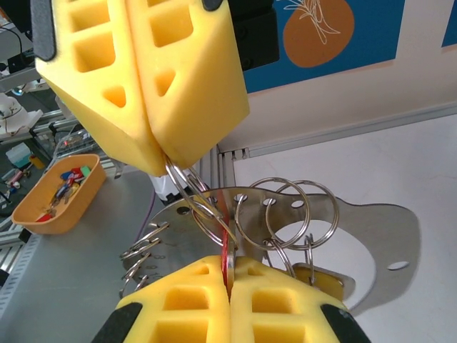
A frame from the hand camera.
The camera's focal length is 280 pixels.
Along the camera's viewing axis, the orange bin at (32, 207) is 0.74 m out.
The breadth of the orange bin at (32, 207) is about 0.25 m.
